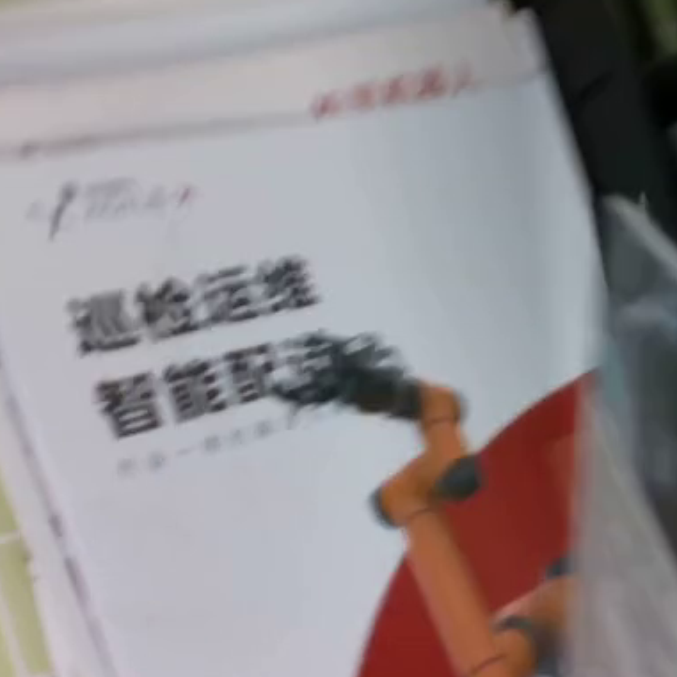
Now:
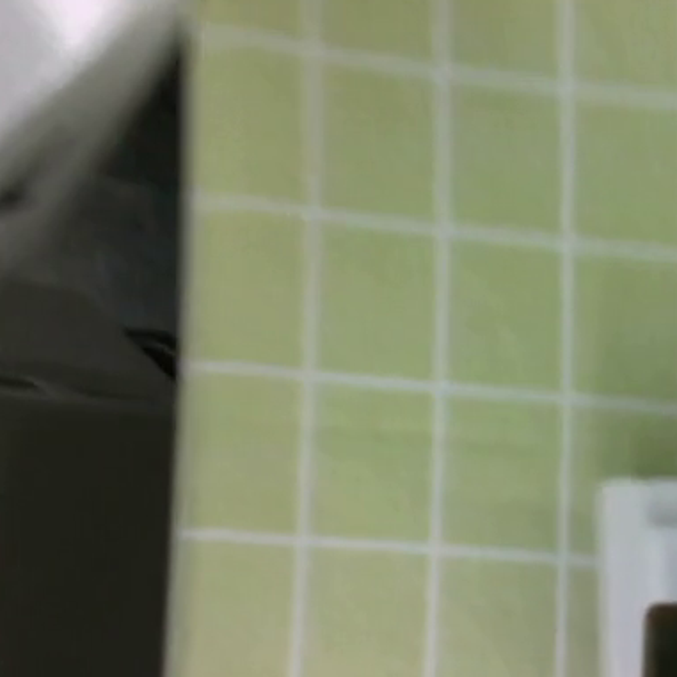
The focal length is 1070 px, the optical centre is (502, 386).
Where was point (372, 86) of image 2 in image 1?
out of view
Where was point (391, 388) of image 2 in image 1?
out of view
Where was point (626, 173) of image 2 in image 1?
out of view
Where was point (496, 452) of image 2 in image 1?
out of view
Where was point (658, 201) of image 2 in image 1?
out of view
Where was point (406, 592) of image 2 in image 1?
out of view
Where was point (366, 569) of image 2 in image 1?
out of view
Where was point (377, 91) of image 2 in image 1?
out of view
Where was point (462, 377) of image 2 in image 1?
out of view
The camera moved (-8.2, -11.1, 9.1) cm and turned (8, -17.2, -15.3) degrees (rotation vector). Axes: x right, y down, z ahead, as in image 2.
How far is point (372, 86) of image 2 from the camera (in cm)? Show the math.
In image 1: out of view, so can't triangulate
Estimated depth ≈ 34.1 cm
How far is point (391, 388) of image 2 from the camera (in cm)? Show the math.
In image 1: out of view, so can't triangulate
Estimated depth ≈ 33.0 cm
